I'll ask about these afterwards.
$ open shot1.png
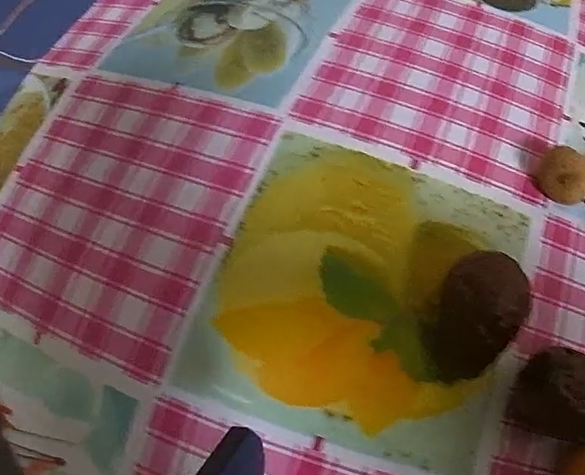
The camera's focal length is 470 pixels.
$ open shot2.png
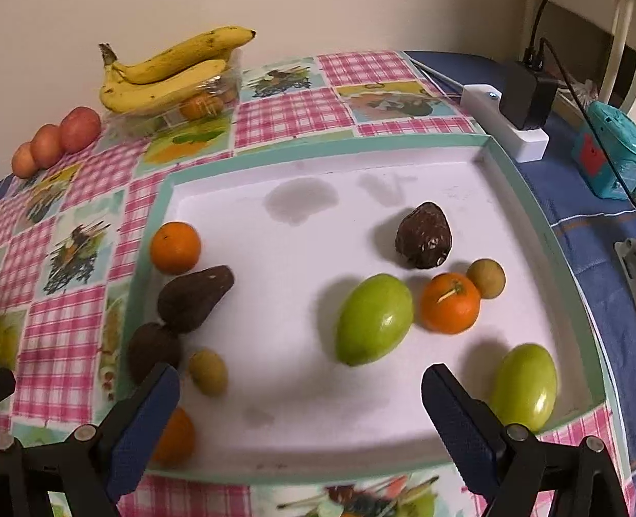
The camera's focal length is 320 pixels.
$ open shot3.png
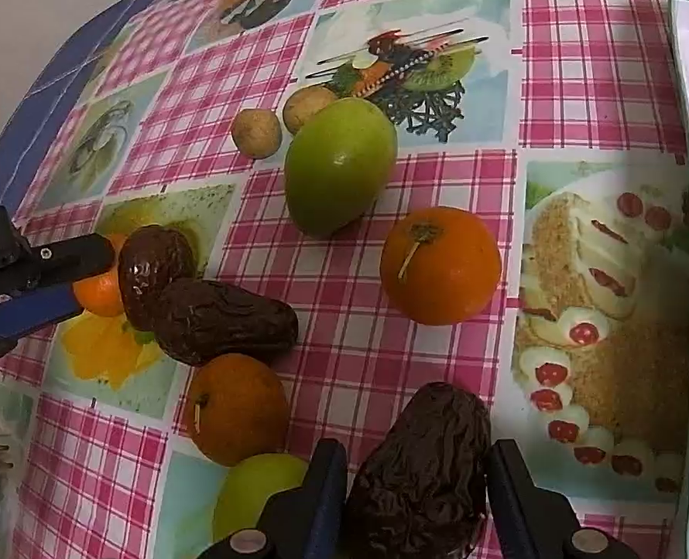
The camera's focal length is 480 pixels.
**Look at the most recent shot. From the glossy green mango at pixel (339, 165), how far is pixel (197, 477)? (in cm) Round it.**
Approx. 12 cm

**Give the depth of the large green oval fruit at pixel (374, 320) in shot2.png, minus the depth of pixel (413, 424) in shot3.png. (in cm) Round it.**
4 cm

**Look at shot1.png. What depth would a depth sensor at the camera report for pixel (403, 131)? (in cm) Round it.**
Approx. 20 cm

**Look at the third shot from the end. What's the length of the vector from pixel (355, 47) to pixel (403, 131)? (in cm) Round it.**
Approx. 6 cm

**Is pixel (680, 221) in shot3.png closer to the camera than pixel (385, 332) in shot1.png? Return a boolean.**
True

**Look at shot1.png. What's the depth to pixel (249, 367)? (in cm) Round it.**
Approx. 16 cm

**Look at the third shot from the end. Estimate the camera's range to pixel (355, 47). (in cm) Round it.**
Approx. 23 cm

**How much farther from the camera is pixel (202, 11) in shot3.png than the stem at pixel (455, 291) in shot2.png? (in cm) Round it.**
19 cm

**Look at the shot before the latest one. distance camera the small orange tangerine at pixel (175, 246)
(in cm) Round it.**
Approx. 20 cm

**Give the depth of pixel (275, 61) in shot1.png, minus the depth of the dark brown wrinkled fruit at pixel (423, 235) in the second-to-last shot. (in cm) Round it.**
4 cm

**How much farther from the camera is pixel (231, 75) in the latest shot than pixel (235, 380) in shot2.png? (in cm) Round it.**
10 cm

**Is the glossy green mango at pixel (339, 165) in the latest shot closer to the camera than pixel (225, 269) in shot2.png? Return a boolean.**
True

